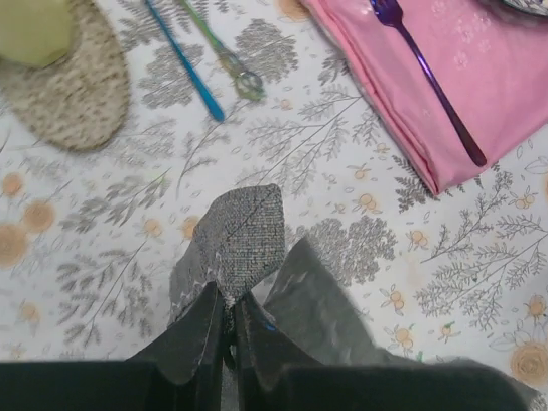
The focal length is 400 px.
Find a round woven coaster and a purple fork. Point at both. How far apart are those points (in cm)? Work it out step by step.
Round woven coaster: at (72, 103), depth ~ 36.0 cm
Purple fork: at (394, 15), depth ~ 36.7 cm
Offset across the image ~ 31.2 cm
Depth offset = 36.7 - 36.0 = 0.7 cm
Distance = sqrt(offset across the image**2 + depth offset**2) = sqrt(31.2**2 + 0.7**2) = 31.2 cm
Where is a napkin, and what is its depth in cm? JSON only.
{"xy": [495, 57], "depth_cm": 36.8}
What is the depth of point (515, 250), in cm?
37.2
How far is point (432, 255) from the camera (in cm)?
37.1
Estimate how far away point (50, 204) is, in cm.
36.6
